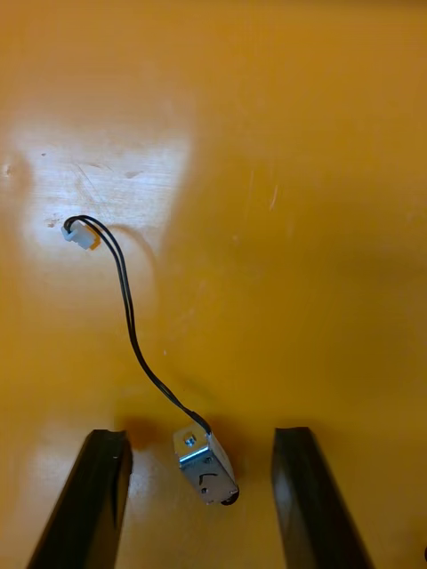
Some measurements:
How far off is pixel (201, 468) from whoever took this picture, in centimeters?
9.4 cm or so.
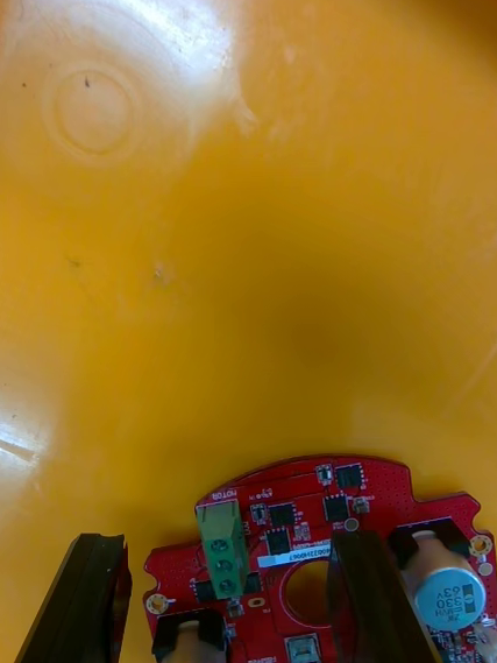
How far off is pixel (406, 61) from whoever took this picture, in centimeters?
8.7 cm or so.
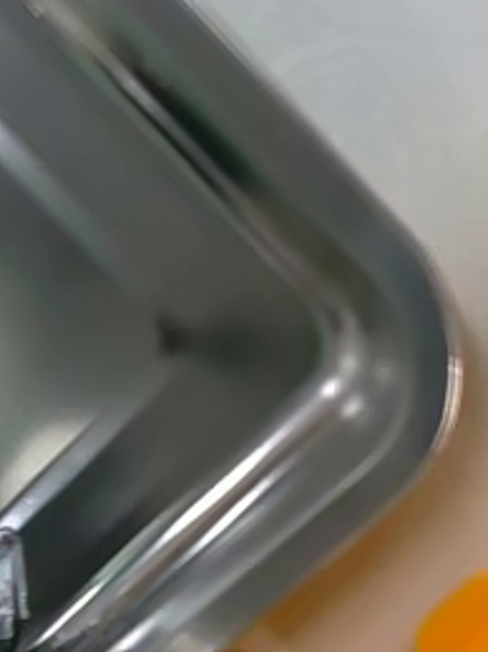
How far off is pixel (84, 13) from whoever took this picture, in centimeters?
22.5 cm or so.
